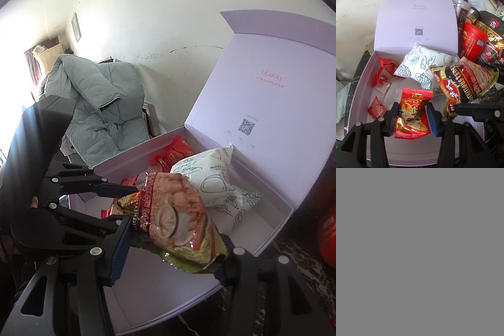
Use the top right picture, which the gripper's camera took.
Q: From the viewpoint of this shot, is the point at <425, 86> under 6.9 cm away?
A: No.
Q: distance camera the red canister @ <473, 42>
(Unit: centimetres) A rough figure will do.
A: 19
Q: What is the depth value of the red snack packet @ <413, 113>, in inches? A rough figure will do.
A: 4
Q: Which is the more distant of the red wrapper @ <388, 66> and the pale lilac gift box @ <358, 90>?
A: red wrapper
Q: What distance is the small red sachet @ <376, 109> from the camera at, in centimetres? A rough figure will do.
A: 13
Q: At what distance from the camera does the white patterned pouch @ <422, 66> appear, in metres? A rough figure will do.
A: 0.12
